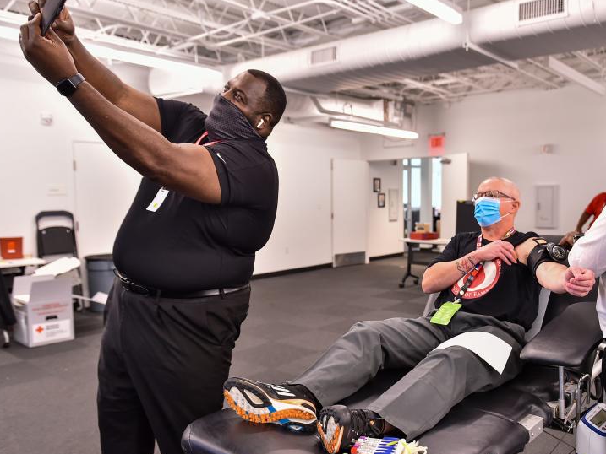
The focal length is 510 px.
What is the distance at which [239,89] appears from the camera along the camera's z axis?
4.62 feet

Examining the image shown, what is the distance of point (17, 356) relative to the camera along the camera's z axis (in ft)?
14.1

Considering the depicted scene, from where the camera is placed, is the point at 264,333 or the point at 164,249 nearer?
the point at 164,249

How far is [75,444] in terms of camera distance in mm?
2650

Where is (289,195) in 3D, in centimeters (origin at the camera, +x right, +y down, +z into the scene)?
(-22, -52, 844)

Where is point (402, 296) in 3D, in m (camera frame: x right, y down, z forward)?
(1.30, 0.91, 6.53)

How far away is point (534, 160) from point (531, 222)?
1004mm

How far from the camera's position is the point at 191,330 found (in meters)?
1.39

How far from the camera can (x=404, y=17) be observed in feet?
17.1

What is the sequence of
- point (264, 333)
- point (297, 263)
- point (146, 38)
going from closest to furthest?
1. point (264, 333)
2. point (146, 38)
3. point (297, 263)

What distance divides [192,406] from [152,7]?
14.2 ft

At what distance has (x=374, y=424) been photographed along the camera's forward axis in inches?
53.3

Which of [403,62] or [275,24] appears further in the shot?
[275,24]

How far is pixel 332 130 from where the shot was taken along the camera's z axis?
9.34 meters

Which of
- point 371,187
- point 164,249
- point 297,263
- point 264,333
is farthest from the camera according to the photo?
point 371,187

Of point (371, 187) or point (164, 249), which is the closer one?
point (164, 249)

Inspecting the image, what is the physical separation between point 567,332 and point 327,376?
0.83 meters

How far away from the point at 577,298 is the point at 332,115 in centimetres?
549

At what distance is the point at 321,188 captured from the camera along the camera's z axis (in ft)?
29.6

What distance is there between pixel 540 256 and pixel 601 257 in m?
0.61

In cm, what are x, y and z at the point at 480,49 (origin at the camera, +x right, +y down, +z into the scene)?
(154, -154, 436)

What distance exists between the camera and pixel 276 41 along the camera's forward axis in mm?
5930

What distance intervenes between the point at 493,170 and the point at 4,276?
7241 mm
